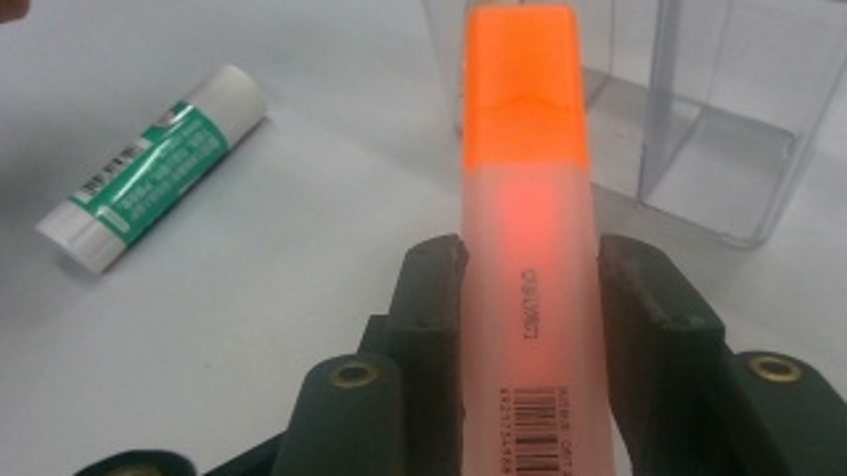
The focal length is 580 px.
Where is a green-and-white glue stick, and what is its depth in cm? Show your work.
Position in the image: (154, 167)
Edges: (65, 253), (253, 79)
Size in the image = √((253 − 65)² + (253 − 79)²) = 256 px
Actual size ≈ 9.8 cm
Distance = focal length × actual size / size in the image = 580 × 9.8 / 256 = 22.2 cm
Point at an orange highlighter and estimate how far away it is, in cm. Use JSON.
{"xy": [528, 289], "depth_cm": 8.9}
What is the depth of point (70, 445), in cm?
17.8
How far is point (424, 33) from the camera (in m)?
0.275
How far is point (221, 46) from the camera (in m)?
0.289
